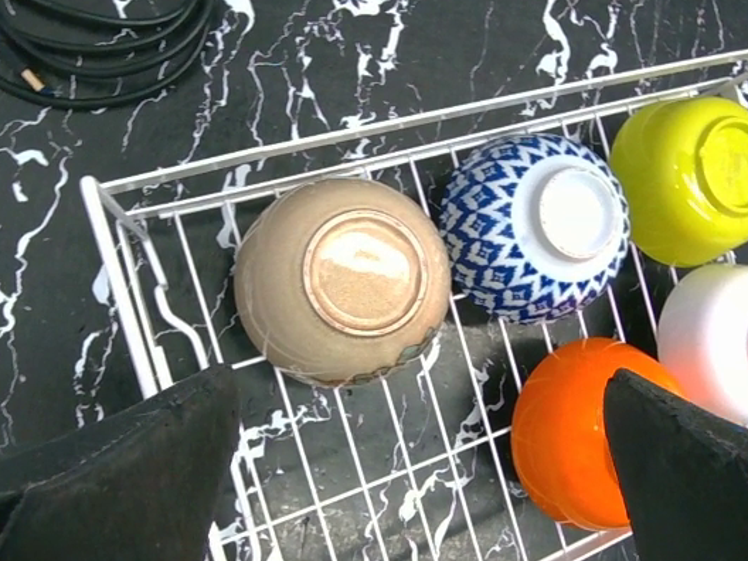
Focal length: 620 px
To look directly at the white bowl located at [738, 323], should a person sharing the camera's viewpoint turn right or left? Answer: right
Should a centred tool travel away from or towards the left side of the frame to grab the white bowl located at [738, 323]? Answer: away from
